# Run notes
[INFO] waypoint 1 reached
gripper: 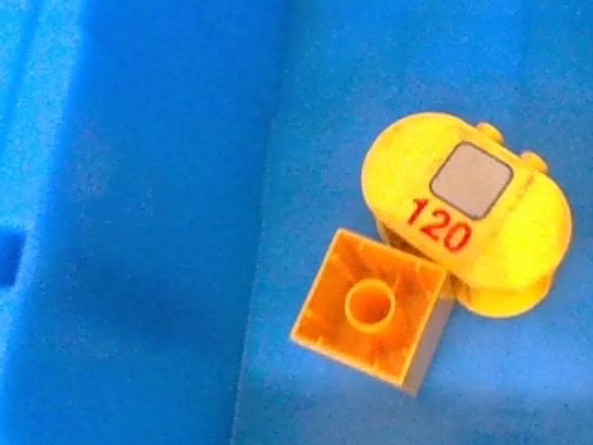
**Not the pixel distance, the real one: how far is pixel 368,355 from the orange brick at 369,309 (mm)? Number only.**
12

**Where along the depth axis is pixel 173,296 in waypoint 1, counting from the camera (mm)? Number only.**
187

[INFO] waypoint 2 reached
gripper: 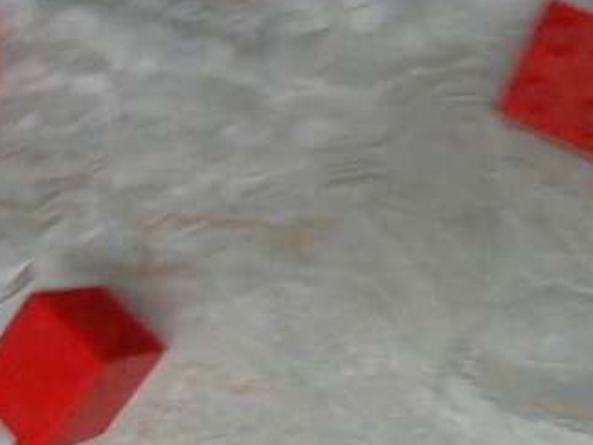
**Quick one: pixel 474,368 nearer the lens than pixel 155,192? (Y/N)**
Y.

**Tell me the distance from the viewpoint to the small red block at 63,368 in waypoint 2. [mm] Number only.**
210

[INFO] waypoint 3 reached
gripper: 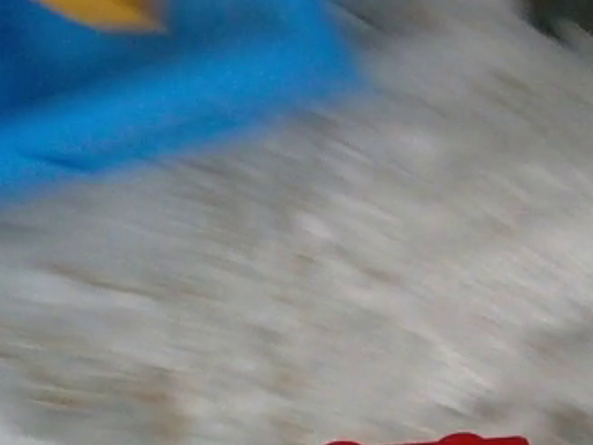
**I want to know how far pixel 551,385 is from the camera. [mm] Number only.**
239

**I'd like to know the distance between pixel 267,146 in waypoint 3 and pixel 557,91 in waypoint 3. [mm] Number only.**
112

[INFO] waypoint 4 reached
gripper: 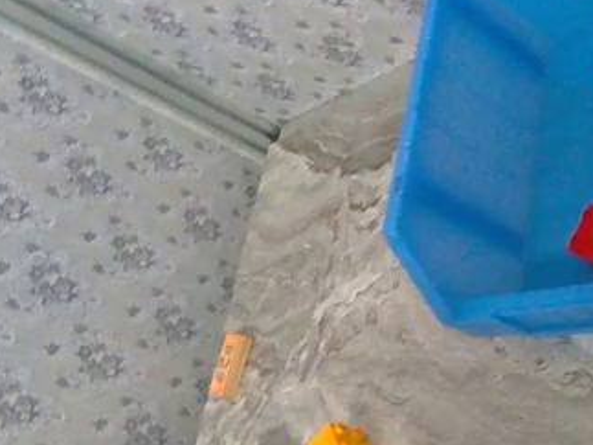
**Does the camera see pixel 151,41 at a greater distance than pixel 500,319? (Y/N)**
Y.

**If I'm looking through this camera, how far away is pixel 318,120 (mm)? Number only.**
763

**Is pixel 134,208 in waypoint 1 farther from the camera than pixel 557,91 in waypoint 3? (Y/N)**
N.

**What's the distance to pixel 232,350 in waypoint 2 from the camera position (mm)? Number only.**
226

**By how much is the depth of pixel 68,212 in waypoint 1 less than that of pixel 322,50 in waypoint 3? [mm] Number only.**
75

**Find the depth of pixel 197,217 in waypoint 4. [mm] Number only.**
829

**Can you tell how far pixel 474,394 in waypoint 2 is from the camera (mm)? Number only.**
197

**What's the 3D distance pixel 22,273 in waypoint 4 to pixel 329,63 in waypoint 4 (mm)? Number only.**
354

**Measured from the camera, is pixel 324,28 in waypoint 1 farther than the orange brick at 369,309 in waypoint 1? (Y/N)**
Y.

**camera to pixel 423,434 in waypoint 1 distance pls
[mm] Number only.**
209

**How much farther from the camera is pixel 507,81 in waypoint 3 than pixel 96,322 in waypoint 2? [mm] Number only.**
35

